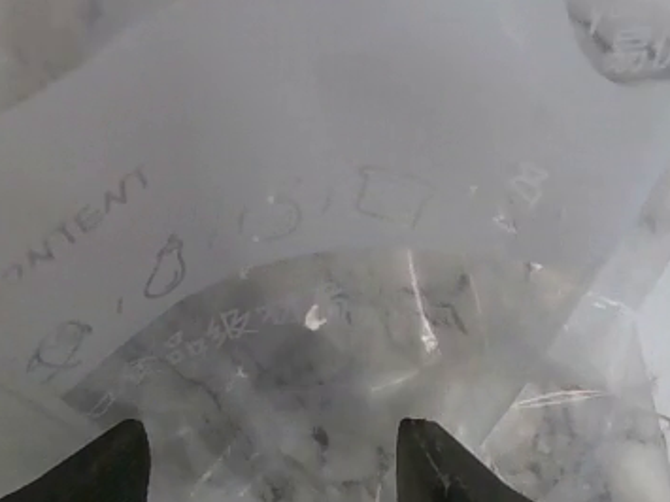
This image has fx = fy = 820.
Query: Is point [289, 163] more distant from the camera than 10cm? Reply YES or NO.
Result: YES
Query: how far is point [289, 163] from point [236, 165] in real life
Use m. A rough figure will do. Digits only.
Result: 0.01
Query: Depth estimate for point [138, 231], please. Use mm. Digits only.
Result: 143
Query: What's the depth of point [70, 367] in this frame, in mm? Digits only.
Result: 143
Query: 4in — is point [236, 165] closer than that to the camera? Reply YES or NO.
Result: NO
